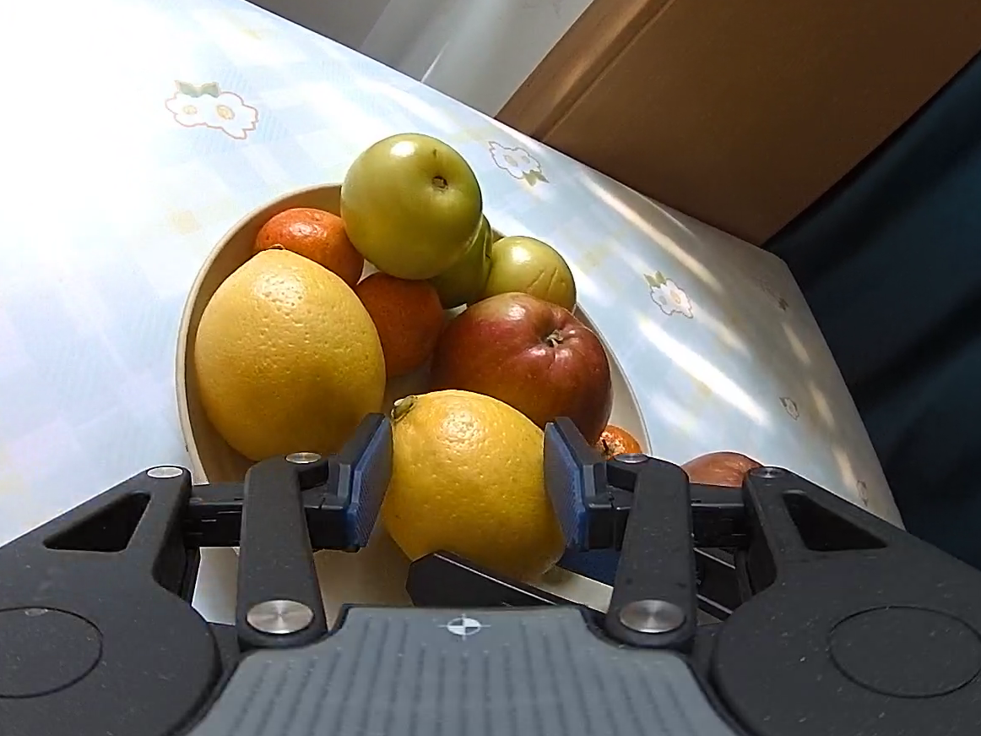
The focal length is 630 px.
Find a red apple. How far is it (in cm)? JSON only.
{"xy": [517, 348], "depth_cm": 20.8}
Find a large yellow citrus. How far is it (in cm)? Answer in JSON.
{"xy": [287, 340], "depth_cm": 15.9}
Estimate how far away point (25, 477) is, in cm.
14.0
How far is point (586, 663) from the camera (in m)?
0.055
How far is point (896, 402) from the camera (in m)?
0.545
